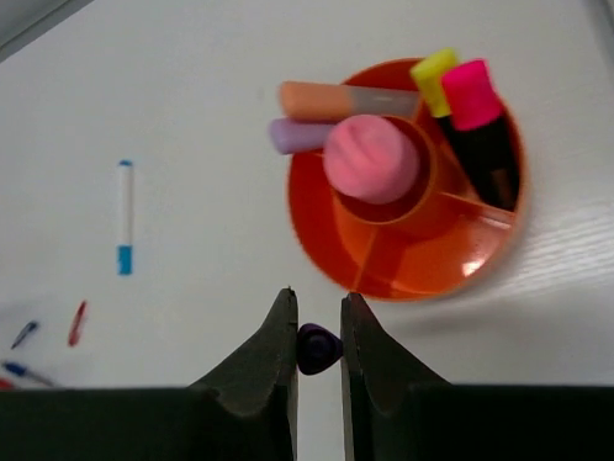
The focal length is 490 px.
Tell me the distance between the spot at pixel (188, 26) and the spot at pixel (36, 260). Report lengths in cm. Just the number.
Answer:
32.9
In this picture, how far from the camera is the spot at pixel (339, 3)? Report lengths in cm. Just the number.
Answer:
42.9
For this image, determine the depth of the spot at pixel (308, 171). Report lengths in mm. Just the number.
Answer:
337
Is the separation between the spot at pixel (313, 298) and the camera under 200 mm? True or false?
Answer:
false
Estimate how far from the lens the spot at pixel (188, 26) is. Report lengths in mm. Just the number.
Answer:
513
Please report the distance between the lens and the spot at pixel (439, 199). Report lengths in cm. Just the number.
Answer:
27.3
